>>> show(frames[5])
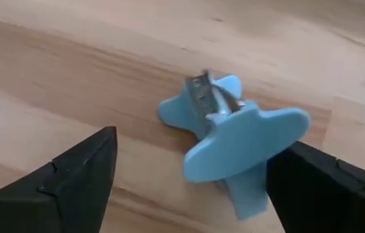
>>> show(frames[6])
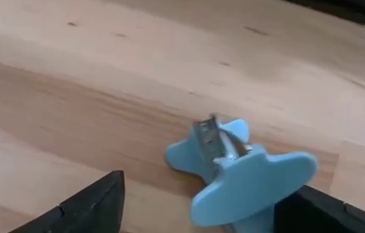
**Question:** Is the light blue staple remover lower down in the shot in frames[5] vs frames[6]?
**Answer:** No.

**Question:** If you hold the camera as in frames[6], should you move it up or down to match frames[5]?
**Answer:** Down.

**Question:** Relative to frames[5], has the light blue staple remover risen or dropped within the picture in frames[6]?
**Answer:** Dropped.

